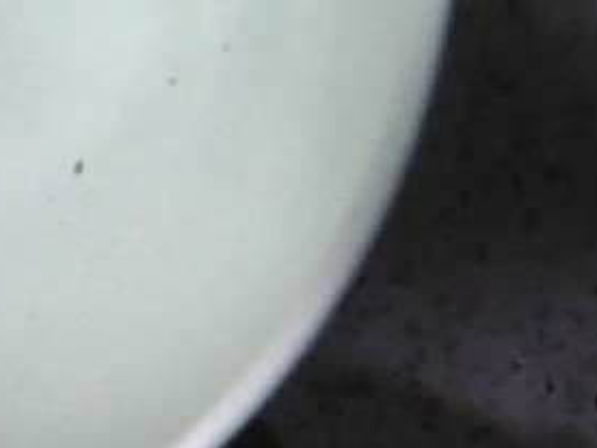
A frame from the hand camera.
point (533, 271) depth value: 5.6 in
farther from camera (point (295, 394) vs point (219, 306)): Point (295, 394)
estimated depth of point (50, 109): 5.7 in
